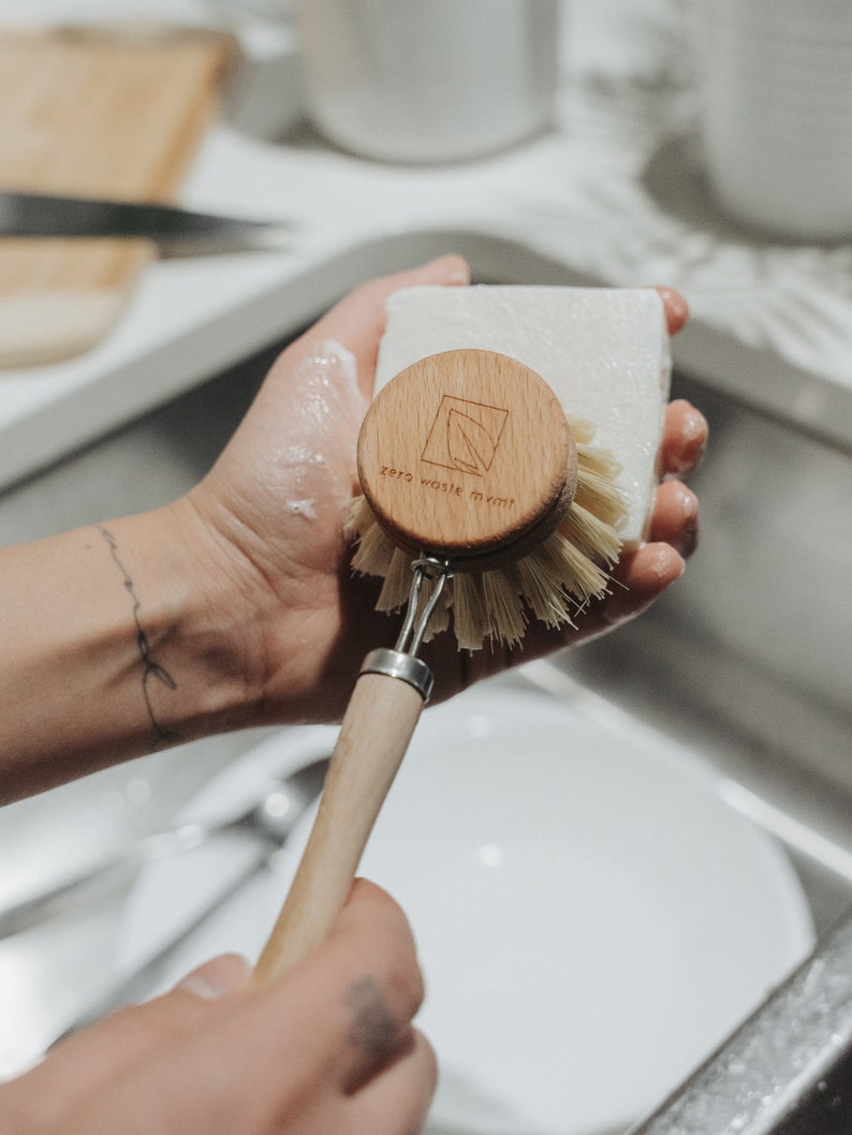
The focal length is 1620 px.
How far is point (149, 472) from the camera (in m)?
0.58
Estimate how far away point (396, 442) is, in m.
0.38
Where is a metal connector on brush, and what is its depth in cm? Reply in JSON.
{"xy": [412, 631], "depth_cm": 37.5}
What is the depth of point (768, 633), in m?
0.57
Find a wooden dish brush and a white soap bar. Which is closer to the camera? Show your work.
Wooden dish brush: pixel (446, 554), depth ≈ 37.1 cm
White soap bar: pixel (564, 354), depth ≈ 42.8 cm
Compare the depths: 37.1 < 42.8
Answer: wooden dish brush
